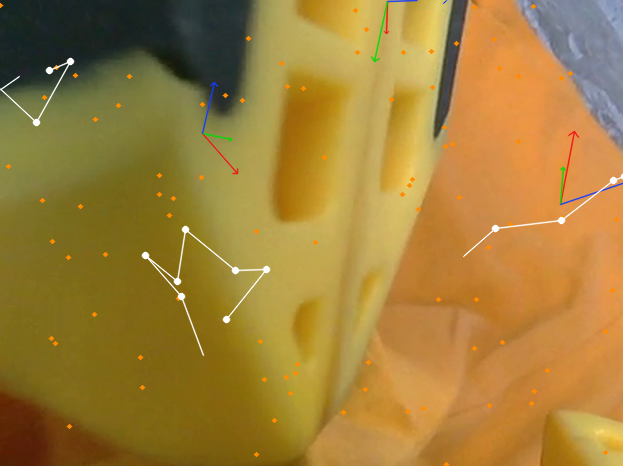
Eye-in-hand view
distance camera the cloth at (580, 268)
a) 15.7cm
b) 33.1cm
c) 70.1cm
b)
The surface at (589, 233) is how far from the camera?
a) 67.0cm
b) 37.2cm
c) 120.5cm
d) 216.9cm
b)
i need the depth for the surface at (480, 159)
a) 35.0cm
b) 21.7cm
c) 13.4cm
a)
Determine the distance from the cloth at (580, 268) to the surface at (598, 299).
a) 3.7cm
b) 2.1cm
b)
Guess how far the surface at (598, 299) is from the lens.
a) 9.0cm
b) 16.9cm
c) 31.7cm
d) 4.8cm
c)
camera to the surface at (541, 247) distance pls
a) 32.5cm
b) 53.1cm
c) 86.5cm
a)
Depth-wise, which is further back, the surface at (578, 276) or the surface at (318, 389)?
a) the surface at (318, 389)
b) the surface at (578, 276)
b)
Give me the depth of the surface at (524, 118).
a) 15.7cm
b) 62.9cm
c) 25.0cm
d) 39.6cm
d)
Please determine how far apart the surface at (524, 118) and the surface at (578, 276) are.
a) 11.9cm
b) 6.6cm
a)
